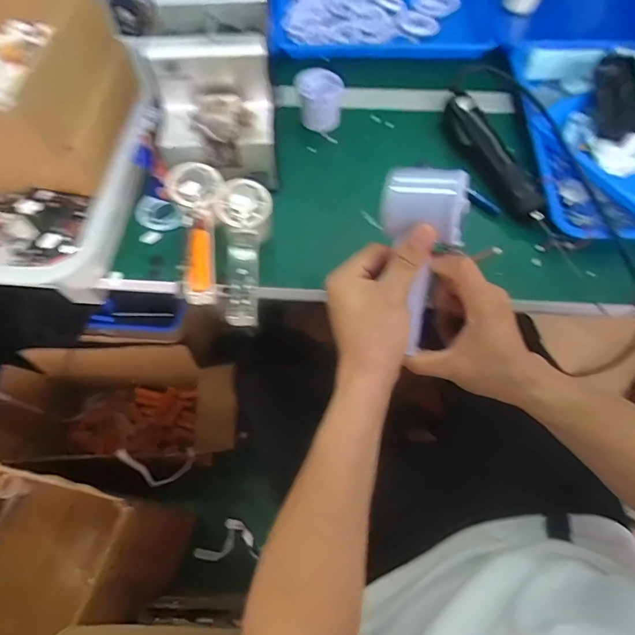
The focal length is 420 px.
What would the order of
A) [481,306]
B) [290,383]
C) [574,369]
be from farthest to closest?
[574,369] > [290,383] > [481,306]

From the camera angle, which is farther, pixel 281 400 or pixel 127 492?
pixel 127 492

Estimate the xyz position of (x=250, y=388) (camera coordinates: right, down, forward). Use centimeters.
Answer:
(-10.5, 11.2, 66.0)

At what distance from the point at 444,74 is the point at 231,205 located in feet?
1.172

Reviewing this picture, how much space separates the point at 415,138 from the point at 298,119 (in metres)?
0.159

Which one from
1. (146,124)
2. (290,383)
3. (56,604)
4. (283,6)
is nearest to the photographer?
(146,124)

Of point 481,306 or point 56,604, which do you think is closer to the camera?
point 481,306

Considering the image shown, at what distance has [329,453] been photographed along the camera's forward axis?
33.7cm

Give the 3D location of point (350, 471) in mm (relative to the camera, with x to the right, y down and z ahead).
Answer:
(27, 127, 346)

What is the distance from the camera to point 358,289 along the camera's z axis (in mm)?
346

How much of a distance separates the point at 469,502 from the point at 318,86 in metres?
0.596

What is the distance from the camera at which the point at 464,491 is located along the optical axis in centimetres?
58.5

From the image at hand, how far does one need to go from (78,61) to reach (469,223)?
0.447 meters

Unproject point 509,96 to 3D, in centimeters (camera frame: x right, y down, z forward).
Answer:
(26.3, -30.3, 57.7)

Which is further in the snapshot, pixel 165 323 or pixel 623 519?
pixel 165 323

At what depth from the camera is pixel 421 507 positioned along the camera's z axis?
0.615 m

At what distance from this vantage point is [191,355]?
100.0 cm

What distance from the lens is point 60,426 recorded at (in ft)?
3.445

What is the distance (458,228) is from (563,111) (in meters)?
0.338

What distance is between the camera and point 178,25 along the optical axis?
19.07 inches

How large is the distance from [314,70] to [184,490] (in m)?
0.928

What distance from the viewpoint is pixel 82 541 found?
100.1 cm

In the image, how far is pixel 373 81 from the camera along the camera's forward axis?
2.213 ft
